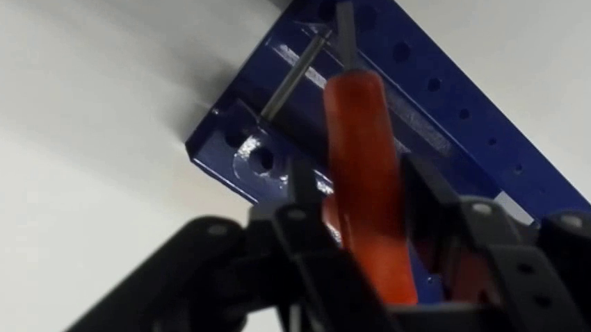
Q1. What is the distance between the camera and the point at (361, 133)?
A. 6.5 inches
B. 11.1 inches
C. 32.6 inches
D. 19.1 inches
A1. A. 6.5 inches

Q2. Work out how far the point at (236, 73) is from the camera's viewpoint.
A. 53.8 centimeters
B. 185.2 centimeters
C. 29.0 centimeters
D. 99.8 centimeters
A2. C. 29.0 centimeters

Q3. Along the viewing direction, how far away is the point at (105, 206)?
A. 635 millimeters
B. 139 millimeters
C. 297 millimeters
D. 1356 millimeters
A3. C. 297 millimeters

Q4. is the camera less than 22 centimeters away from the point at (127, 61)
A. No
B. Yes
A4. A. No

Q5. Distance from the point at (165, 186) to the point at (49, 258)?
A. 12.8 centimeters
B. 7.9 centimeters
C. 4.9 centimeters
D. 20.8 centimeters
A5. B. 7.9 centimeters

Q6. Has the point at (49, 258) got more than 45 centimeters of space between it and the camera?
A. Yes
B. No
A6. B. No

